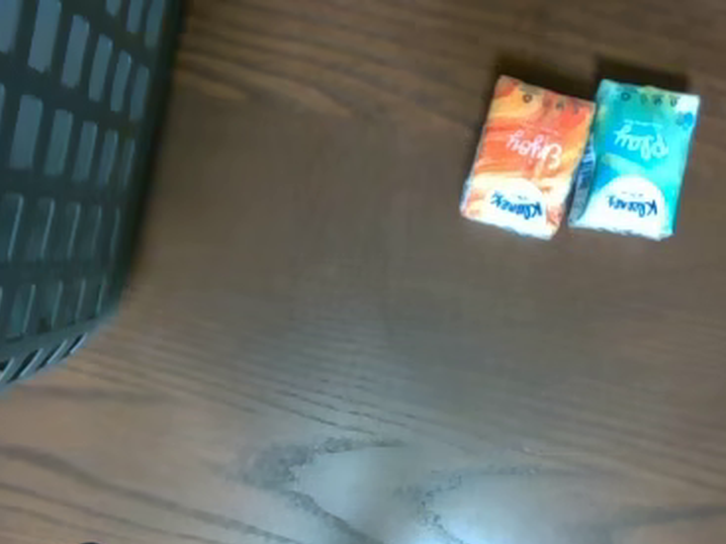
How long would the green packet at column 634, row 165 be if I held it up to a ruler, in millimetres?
~73 millimetres
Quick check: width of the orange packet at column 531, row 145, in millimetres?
~52 millimetres
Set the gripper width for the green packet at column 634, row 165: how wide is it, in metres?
~0.050 metres
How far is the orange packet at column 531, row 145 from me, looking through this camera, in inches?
~13.2 inches
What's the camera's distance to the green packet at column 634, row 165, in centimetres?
~32.8 centimetres
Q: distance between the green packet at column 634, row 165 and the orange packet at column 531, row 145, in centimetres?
~5.3 centimetres
